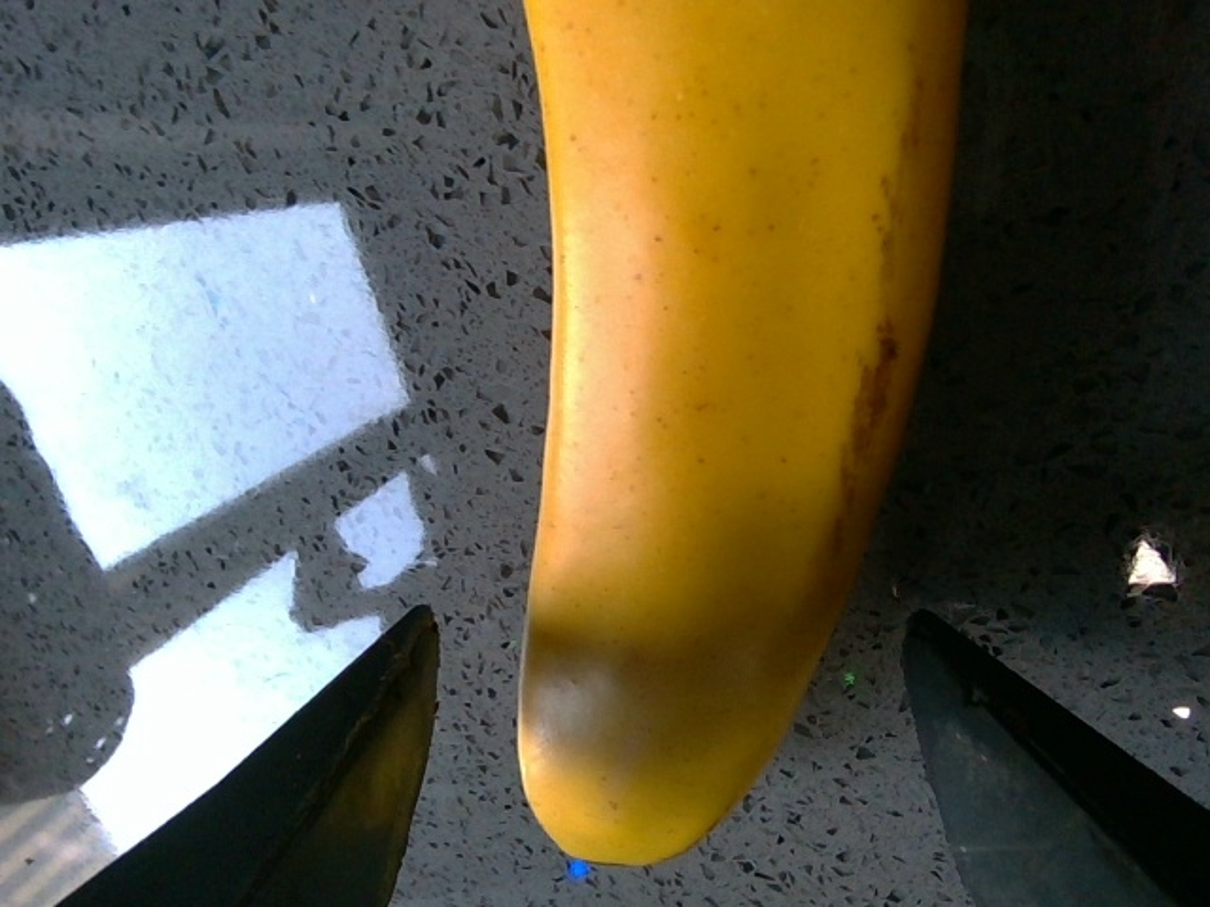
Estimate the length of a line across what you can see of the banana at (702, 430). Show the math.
Real size ≈ 3.5 cm
Edge pixels: (548, 429), (900, 433)
Size in the image = sqrt((900 - 548)^2 + (433 - 429)^2) = 352 px
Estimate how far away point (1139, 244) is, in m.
0.085
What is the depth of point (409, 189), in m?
0.108
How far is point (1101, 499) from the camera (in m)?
0.096
